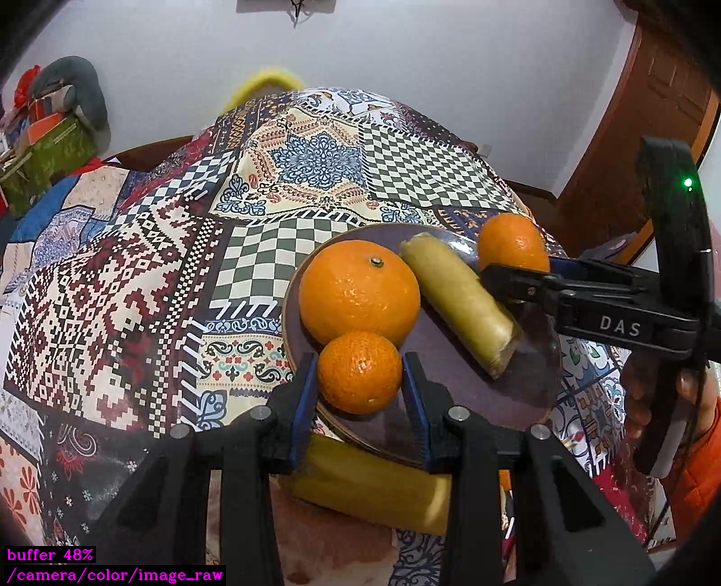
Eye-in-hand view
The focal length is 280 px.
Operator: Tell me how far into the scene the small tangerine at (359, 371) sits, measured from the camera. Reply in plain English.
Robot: About 0.098 m.
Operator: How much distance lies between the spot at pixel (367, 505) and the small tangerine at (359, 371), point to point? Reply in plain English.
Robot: Just about 0.059 m.
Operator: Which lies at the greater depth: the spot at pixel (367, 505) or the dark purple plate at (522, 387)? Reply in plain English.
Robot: the dark purple plate at (522, 387)
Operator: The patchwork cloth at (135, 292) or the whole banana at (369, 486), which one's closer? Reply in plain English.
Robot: The whole banana is closest.
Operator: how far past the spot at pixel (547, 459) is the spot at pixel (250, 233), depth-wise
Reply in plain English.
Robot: Looks like 0.168 m.
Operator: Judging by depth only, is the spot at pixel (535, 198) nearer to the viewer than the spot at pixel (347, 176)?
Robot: No.
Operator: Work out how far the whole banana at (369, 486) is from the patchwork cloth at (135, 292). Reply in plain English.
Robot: Somewhere around 0.172 m.
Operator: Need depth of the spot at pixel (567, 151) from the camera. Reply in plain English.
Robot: Approximately 1.465 m.
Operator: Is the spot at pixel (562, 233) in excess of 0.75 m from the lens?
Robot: Yes.
